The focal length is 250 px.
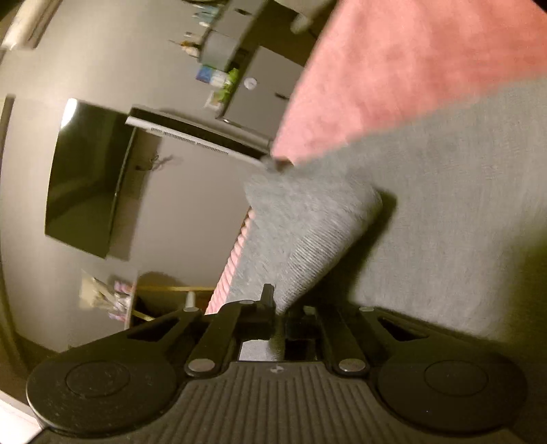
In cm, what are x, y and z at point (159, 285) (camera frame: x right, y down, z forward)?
(-86.9, 41.2, 176.4)

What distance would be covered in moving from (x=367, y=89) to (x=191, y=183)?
64.29 inches

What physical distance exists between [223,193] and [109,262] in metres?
1.029

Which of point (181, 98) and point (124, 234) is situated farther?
point (124, 234)

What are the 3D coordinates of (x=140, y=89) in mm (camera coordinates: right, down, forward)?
(-820, -864, 1230)

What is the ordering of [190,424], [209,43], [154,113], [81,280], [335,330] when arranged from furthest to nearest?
[81,280], [154,113], [209,43], [335,330], [190,424]

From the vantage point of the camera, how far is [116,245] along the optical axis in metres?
1.626

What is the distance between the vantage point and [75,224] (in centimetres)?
139.8

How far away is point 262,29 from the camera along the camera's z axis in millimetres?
979

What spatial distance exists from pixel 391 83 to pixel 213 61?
1.409 m

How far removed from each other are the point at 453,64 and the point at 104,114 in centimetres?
174.9

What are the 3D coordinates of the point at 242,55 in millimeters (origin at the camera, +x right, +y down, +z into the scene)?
(-166, -885, 1065)

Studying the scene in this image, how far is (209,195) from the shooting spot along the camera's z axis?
169.2cm

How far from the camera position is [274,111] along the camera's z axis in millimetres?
1141

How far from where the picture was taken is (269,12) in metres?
0.947

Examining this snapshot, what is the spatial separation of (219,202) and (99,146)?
3.047 ft

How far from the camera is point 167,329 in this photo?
0.074 m

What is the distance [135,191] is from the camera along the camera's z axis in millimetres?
1544

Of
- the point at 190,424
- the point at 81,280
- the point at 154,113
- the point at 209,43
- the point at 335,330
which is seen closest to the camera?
the point at 190,424

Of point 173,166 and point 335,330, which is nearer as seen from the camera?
point 335,330

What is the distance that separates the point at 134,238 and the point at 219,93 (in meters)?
1.155

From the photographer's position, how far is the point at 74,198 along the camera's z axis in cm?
133.8

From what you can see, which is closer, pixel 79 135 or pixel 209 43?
pixel 209 43
